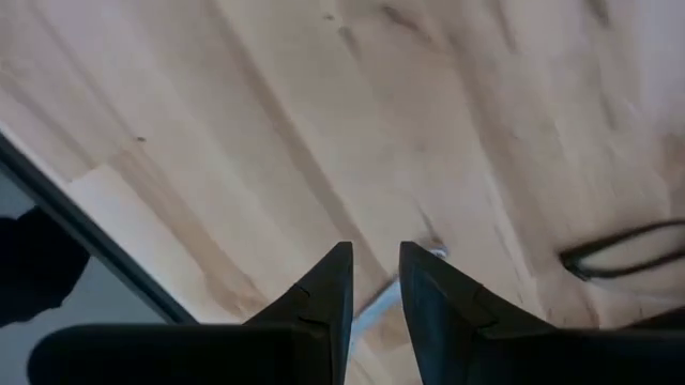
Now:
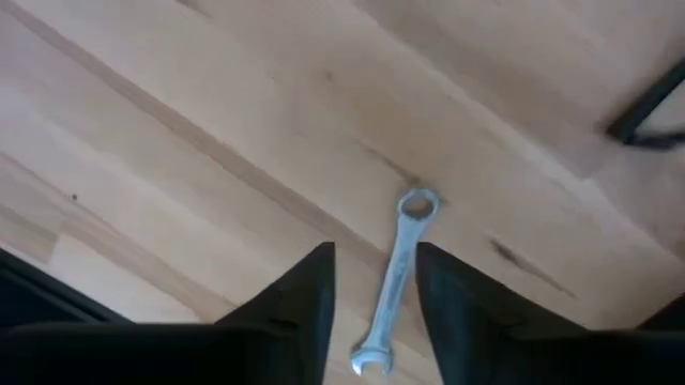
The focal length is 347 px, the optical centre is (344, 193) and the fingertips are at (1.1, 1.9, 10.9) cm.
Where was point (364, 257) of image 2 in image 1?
[371, 273]
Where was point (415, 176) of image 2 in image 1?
[439, 239]
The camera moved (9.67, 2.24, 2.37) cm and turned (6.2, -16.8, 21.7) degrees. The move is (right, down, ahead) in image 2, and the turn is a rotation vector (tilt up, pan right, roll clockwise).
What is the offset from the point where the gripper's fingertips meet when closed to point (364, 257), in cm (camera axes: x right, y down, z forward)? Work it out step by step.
Match in image 1: (371, 273)
Lens distortion: small
Without the rotation = (371, 273) rotated by (-6.2, 16.8, -21.7) degrees = (519, 283)
Disparity in x = 519 - 364 = 155 px
Pixels from centre = 519 - 344 = 175 px
Depth = (focal length * move right - pixels from centre * move ahead) / disparity = (347 * 9.67 - 175 * 2.37) / 155 = (3355.49 - 414.75) / 155 = 2940.74 / 155 = 19.0 cm
Right of the camera = (x - centre x) * depth / focal length = (364 - 344) * 19.0 / 347 = 1.1 cm
Down from the camera = (y - centre y) * depth / focal length = (257 - 193) * 19.0 / 347 = 3.5 cm
From the fingertips = (right, down, depth) - fingertips = (1.1, 3.5, 19.0) - (1.1, 1.9, 10.9) = (0.0, 1.6, 8.1) cm
Would closing now pinch that exact spot? no
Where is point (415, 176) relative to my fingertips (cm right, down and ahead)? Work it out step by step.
Match in image 1: (439, 239)
Lens distortion: small
Without the rotation = (439, 239) rotated by (-6.2, 16.8, -21.7) degrees = (583, 221)
Disparity in x = 583 - 415 = 168 px
Pixels from centre = 583 - 344 = 239 px
Depth = (focal length * move right - pixels from centre * move ahead) / disparity = (347 * 9.67 - 239 * 2.37) / 168 = (3355.49 - 566.43) / 168 = 2789.06 / 168 = 16.6 cm
Right of the camera = (x - centre x) * depth / focal length = (415 - 344) * 16.6 / 347 = 3.4 cm
Down from the camera = (y - centre y) * depth / focal length = (176 - 193) * 16.6 / 347 = -0.8 cm
From the fingertips = (right, down, depth) - fingertips = (3.4, -0.8, 16.6) - (1.1, 1.9, 10.9) = (2.3, -2.7, 5.7) cm
Would closing now pinch that exact spot? no
